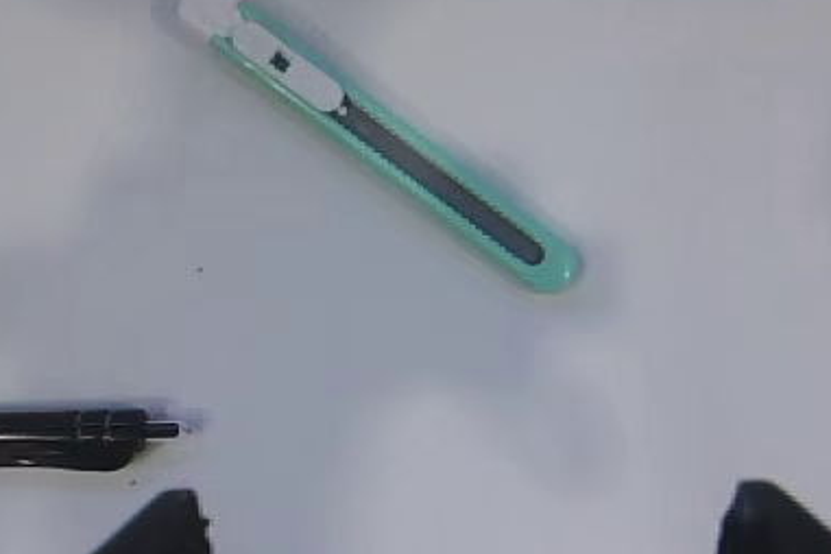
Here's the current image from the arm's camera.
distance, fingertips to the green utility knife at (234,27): 0.200 m
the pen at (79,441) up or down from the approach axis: down
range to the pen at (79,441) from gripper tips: 0.186 m
